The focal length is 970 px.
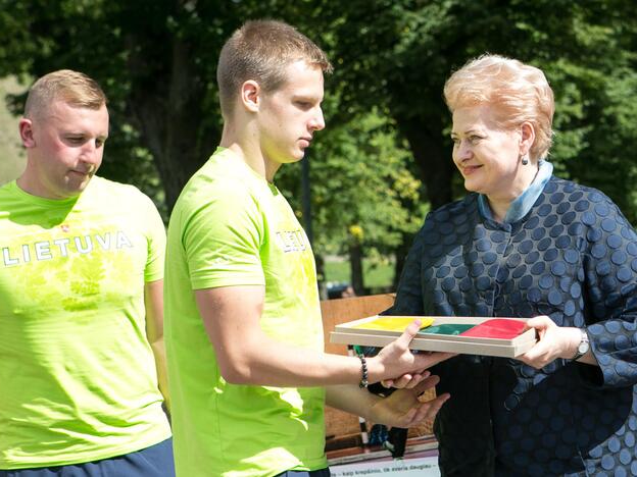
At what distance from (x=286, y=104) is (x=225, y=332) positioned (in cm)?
60

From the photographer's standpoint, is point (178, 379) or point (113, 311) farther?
point (113, 311)

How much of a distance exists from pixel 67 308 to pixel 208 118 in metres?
16.0

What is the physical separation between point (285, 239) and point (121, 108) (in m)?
20.1

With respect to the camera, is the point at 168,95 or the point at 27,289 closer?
the point at 27,289

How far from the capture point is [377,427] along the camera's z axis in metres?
5.28

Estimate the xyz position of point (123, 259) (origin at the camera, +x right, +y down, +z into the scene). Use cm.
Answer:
(-69, 7, 347)

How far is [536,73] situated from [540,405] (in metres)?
0.93

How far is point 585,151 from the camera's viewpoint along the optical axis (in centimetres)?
2266

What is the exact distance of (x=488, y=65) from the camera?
2.72 m

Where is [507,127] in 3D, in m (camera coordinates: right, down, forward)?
(0.53, -0.31, 2.69)

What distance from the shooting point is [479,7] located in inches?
642

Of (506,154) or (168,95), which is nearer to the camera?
(506,154)

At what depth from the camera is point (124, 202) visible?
3.60m

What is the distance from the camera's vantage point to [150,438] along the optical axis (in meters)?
3.46

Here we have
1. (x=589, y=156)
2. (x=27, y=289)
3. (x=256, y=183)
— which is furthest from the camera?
(x=589, y=156)

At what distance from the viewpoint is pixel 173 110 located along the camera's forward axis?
1896 centimetres

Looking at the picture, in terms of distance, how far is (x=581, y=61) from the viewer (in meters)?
19.1

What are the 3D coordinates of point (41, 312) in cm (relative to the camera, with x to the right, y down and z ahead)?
(-94, 25, 333)

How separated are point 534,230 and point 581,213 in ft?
0.45

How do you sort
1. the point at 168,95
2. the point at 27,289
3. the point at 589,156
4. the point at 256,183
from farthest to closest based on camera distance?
the point at 589,156 → the point at 168,95 → the point at 27,289 → the point at 256,183

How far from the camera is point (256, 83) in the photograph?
244 centimetres

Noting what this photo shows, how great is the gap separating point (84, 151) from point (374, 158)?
2658 centimetres
